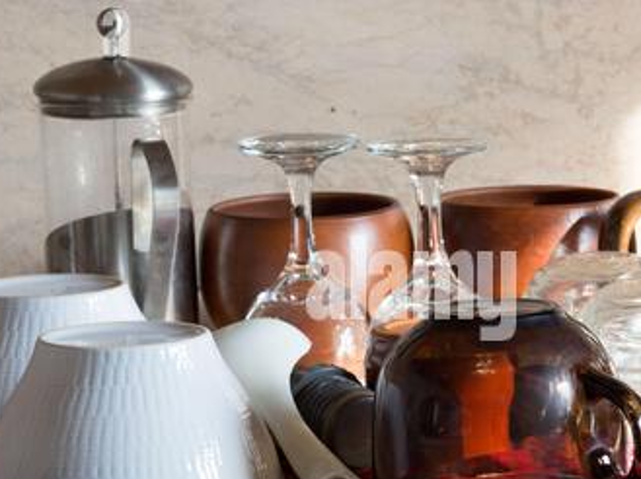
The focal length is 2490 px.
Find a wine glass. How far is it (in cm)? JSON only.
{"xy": [427, 246], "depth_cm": 127.4}
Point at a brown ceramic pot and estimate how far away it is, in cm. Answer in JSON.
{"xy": [550, 224], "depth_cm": 138.2}
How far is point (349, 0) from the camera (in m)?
1.759
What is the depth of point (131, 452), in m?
1.058
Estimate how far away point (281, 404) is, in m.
1.153
